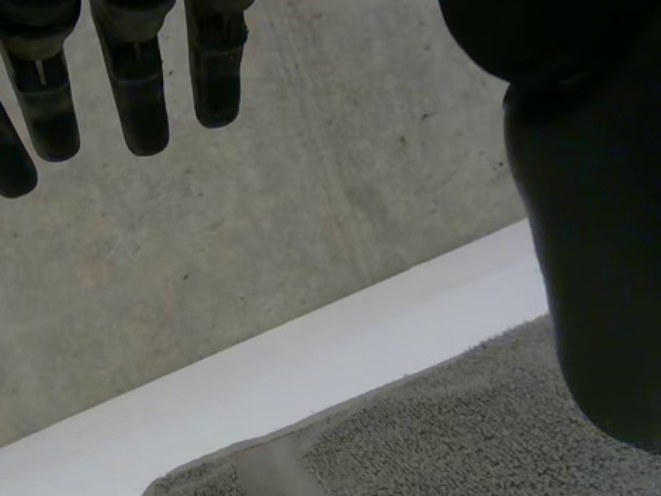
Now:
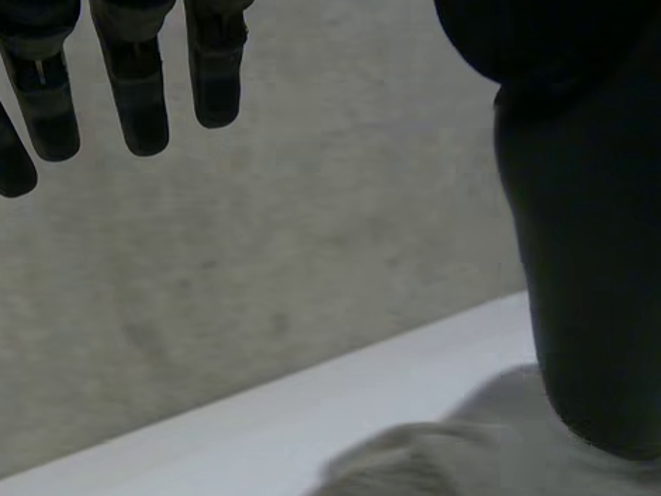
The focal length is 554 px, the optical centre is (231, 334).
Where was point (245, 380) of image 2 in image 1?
[467, 233]
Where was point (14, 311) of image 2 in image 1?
[247, 183]
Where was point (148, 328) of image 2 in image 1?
[369, 188]
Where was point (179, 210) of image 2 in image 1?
[392, 61]
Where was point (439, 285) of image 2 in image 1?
out of view
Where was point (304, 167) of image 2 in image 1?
out of view
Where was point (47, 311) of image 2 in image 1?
[275, 180]
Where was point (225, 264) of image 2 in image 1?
[442, 114]
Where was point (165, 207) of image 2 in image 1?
[378, 60]
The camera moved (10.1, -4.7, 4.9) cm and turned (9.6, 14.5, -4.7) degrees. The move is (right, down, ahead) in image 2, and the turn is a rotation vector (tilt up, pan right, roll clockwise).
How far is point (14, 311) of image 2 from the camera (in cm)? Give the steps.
Match in image 1: (247, 183)
Lens distortion: small
Without the rotation = (247, 183) rotated by (-9.6, -14.5, 4.7) degrees = (115, 273)
Shift in x = 115 - 14 = 101 px
Pixels from centre = 115 - 231 = -116 px
Depth = (focal length · move right - pixels from centre · move ahead) / shift = (554 · 10.1 - (-116) · 4.9) / 101 = (5595.4 - (-568.4)) / 101 = 6163.8 / 101 = 61.0 cm
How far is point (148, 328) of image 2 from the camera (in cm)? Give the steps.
Match in image 1: (369, 188)
Lens distortion: small
Without the rotation = (369, 188) rotated by (-9.6, -14.5, 4.7) degrees = (231, 293)
Shift in x = 231 - 148 = 83 px
Pixels from centre = 231 - 231 = 0 px
Depth = (focal length · move right - pixels from centre · move ahead) / shift = (554 · 10.1 - 0 · 4.9) / 83 = (5595.4 - 0) / 83 = 5595.4 / 83 = 67.4 cm
